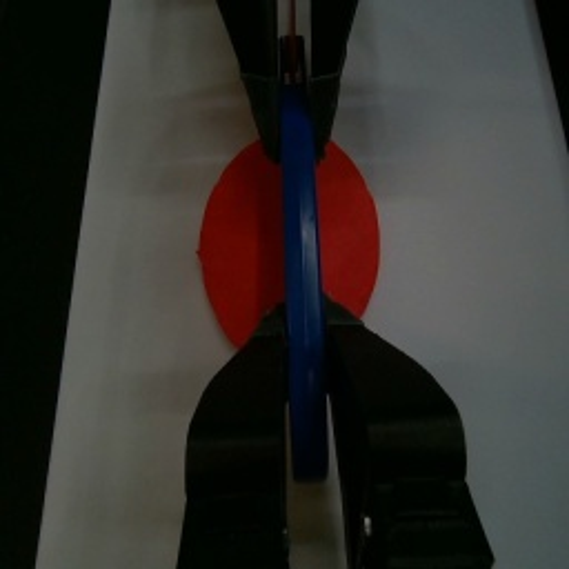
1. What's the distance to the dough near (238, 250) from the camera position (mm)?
approximately 183 mm
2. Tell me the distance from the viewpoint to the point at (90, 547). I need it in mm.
approximately 164 mm
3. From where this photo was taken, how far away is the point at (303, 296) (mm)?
approximately 118 mm
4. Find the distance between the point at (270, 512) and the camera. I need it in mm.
approximately 70 mm
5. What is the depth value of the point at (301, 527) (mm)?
approximately 152 mm
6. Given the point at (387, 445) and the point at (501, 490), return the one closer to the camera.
the point at (387, 445)
